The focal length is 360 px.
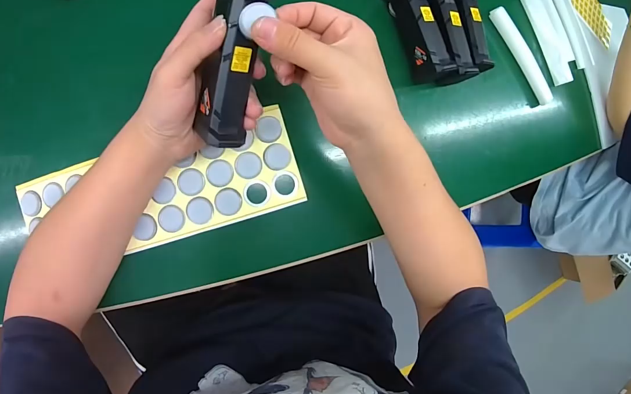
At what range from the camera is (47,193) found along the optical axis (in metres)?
0.30

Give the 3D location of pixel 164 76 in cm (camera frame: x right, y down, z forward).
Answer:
(-11.5, -9.3, 24.5)

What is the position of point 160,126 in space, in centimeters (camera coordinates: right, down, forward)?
(-12.4, -5.7, 26.3)

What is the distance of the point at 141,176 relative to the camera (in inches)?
11.32

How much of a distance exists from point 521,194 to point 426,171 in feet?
3.06

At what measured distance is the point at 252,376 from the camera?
39.4cm

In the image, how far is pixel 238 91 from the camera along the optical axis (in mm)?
262

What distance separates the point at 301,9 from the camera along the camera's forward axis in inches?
9.73

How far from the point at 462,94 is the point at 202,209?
0.36 meters

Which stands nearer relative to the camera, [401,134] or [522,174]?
[401,134]

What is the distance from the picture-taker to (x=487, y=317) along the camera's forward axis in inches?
11.91

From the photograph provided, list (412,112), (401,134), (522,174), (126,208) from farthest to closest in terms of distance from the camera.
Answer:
1. (522,174)
2. (412,112)
3. (126,208)
4. (401,134)

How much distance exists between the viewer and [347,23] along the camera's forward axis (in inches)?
9.85

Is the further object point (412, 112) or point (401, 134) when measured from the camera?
point (412, 112)

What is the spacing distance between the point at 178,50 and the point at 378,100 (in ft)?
0.50

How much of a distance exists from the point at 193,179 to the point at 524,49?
20.06 inches

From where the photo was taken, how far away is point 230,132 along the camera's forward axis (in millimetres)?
273

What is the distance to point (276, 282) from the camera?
0.54 meters

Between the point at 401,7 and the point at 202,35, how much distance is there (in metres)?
0.26

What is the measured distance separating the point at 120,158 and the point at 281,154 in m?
0.17

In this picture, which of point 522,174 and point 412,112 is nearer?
point 412,112

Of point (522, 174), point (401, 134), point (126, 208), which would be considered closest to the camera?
point (401, 134)

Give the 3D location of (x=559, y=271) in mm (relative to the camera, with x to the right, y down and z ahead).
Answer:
(1212, 374, 1430)
